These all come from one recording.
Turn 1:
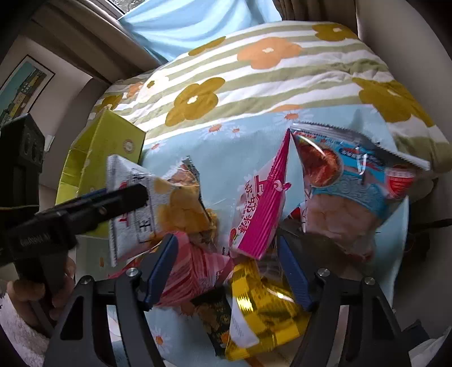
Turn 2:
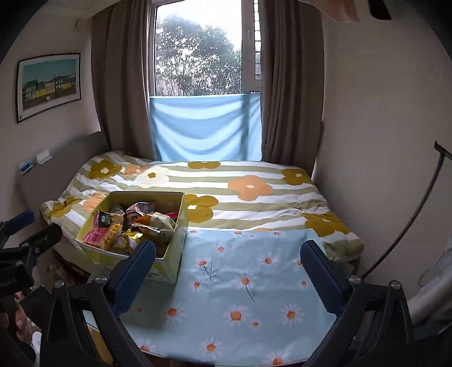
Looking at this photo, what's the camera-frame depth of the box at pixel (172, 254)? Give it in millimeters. Around 376 millimeters.
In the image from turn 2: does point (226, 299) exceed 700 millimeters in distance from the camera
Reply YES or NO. NO.
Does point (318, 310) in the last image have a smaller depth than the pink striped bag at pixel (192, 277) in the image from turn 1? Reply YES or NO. NO.
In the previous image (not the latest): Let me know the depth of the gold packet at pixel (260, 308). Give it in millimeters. Around 98 millimeters.
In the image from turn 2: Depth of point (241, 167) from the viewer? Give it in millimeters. Around 1338 millimeters.
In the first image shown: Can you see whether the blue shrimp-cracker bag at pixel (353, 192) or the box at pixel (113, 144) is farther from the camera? The box.
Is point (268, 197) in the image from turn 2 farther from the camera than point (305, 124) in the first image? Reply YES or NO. YES.
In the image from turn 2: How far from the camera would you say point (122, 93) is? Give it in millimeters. Around 1271 millimeters.
